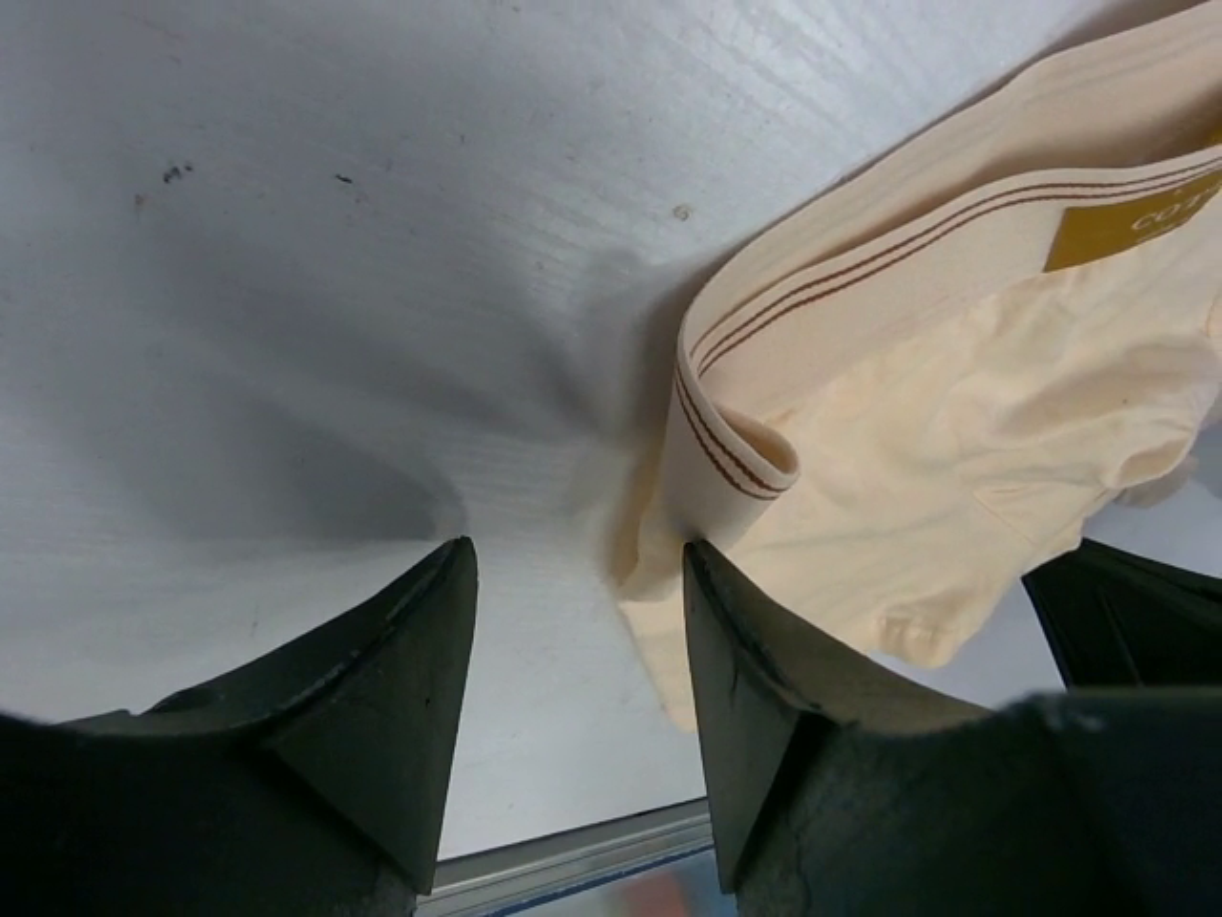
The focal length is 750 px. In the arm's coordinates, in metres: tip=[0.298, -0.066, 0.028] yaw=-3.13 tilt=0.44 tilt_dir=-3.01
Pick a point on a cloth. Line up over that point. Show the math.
Cloth: at (927, 373)
Going straight down, the gripper lands at: (550, 493)
Gap right in the picture ≈ 0.099 m
Gap up in the picture ≈ -0.001 m
Picture right, in the arm's axes = (cos(yaw), sin(yaw)) = (cos(-3.13), sin(-3.13)) = (-1.000, -0.012)
Picture up, in the arm's axes = (-sin(yaw), cos(yaw)) = (0.012, -1.000)
Move = gap right * picture right + gap up * picture up = 0.099 * (-1.000, -0.012) + (-0.001) * (0.012, -1.000) = (-0.099, 0.000) m
New position = tip + move = (0.298, -0.066) + (-0.099, 0.000) = (0.199, -0.066) m
Length of the move = sqrt((-0.099)^2 + 0.000^2) = 0.099 m
Lined up already (within 0.02 m)? 0.099 >= 0.02, so no
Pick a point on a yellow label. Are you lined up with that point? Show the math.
Yellow label: at (1093, 234)
Going straight down, the gripper lands at: (550, 493)
Gap right in the picture ≈ 0.113 m
Gap up in the picture ≈ 0.042 m
Picture right, in the arm's axes = (cos(yaw), sin(yaw)) = (cos(-3.13), sin(-3.13)) = (-1.000, -0.012)
Picture up, in the arm's axes = (-sin(yaw), cos(yaw)) = (0.012, -1.000)
Move = gap right * picture right + gap up * picture up = 0.113 * (-1.000, -0.012) + 0.042 * (0.012, -1.000) = (-0.112, -0.043) m
New position = tip + move = (0.298, -0.066) + (-0.112, -0.043) = (0.186, -0.109) m
Length of the move = sqrt((-0.112)^2 + (-0.043)^2) = 0.120 m
Lined up (within 0.02 m)? 0.120 >= 0.02, so no
